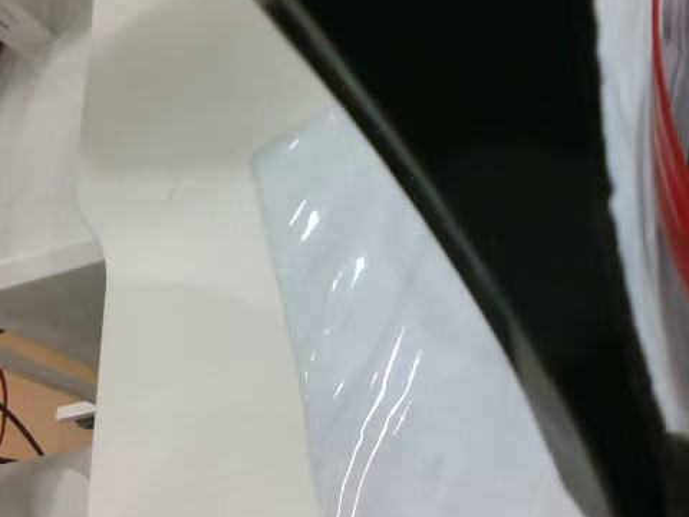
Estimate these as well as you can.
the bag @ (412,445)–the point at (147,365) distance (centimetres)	13.9
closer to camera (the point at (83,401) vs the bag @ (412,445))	bag @ (412,445)
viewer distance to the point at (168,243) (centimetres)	42.3
